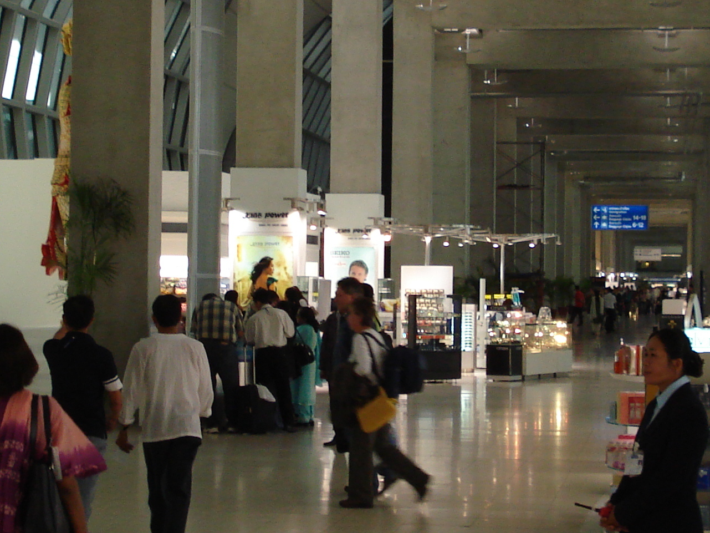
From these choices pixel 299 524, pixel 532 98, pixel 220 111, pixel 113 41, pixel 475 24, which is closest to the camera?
pixel 299 524

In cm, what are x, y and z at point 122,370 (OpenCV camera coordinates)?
(-204, 91, 1345)

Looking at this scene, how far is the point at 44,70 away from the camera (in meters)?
29.0

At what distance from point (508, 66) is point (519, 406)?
18.9 m

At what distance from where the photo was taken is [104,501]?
33.5 feet

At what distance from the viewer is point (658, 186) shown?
7419 centimetres

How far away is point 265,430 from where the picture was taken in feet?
49.0

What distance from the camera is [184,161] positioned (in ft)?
116

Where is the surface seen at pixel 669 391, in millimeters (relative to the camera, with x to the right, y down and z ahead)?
(1042, 414, 5078)

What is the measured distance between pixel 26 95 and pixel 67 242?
15306mm

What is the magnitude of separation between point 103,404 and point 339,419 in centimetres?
348

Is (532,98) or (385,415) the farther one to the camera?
(532,98)

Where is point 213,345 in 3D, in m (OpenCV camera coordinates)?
(-1.35, 0.75, 14.58)

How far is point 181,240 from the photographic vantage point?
63.2 feet

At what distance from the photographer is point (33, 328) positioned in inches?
686

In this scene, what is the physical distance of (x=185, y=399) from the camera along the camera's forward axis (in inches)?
296

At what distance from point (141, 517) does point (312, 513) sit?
43.0 inches

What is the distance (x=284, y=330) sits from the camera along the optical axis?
49.2ft

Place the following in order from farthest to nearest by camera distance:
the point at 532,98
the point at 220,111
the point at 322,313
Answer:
the point at 532,98 → the point at 322,313 → the point at 220,111

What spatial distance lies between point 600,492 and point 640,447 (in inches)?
228

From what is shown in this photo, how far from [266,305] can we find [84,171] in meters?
2.39

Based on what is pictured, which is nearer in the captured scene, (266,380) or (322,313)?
(266,380)

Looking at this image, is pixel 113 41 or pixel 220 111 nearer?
pixel 113 41
